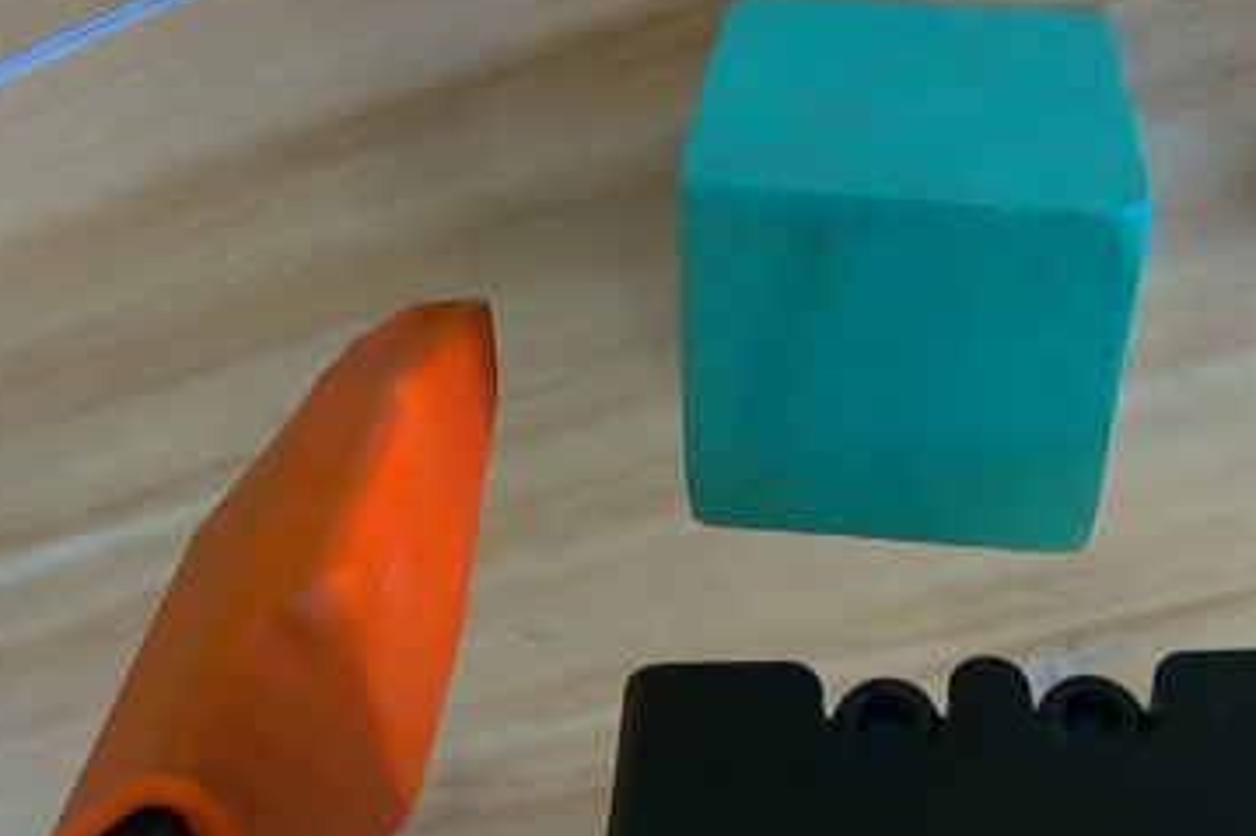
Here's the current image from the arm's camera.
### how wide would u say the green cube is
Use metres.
Something like 0.039 m.

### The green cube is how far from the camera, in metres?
Roughly 0.117 m.

